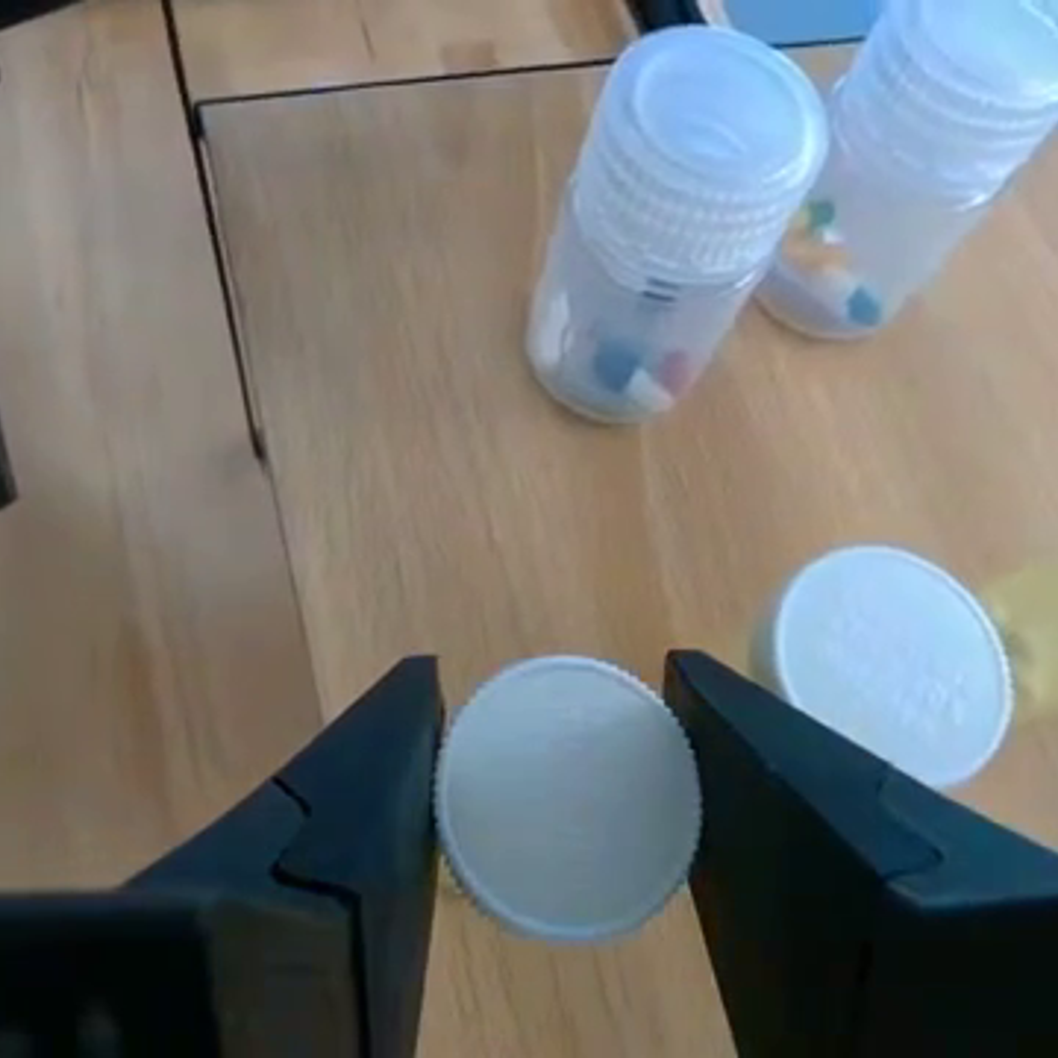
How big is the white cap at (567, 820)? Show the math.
True span: about 2.5 cm
Endpoints: (567, 659), (567, 941)
Span in pixels = 941 - 659 = 282 px
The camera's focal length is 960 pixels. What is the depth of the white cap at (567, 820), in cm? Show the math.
Distance = focal length * true span / span in pixels = 960 * 2.5 / 282 = 8.5 cm
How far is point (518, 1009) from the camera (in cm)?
26.9
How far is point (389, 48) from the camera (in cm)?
40.0
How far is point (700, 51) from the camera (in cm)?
13.3
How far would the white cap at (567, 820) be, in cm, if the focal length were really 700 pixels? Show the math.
Distance = focal length * true span / span in pixels = 700 * 2.5 / 282 = 6.2 cm
